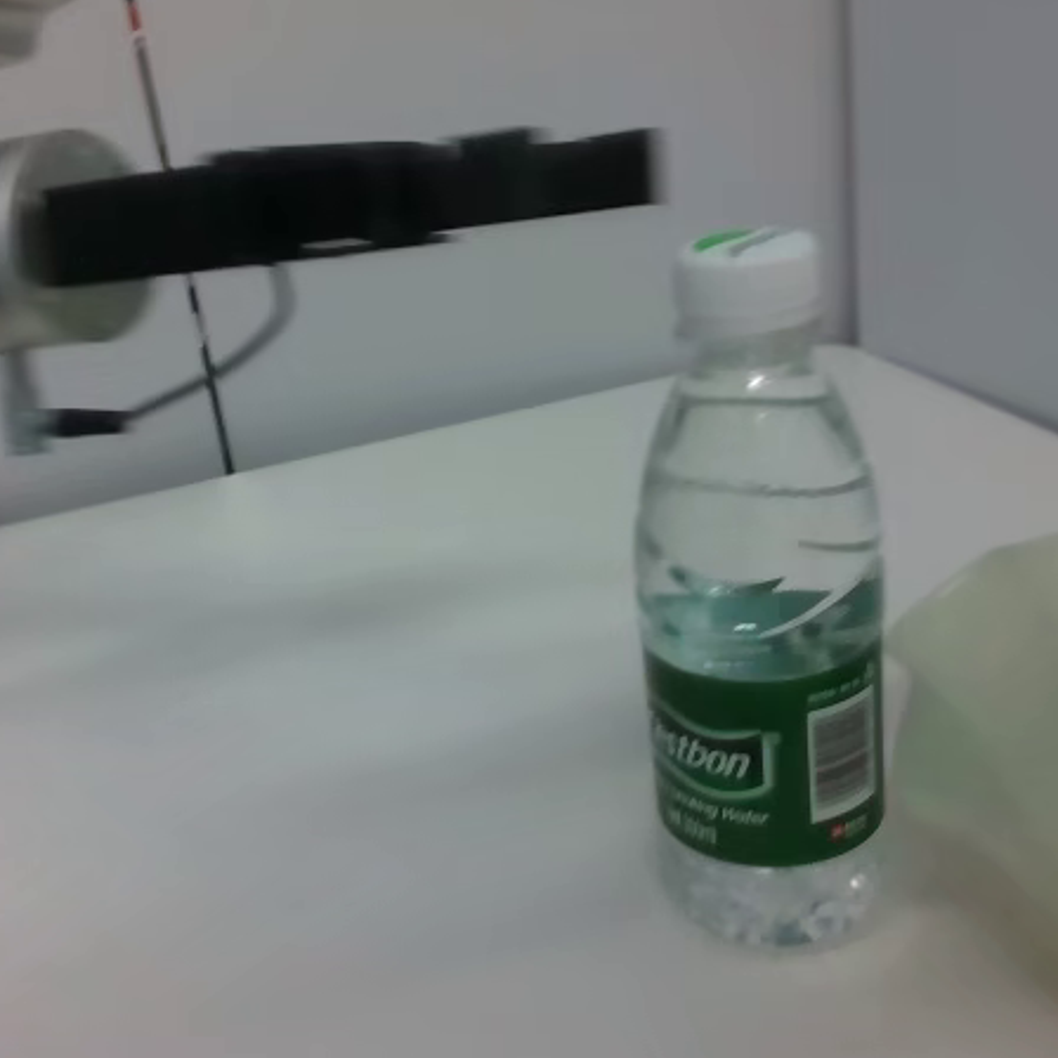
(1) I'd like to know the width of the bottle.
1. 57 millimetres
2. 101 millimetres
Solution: 1
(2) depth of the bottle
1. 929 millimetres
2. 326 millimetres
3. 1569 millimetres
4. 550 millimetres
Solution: 2
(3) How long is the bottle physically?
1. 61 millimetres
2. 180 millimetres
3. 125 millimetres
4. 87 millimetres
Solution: 2
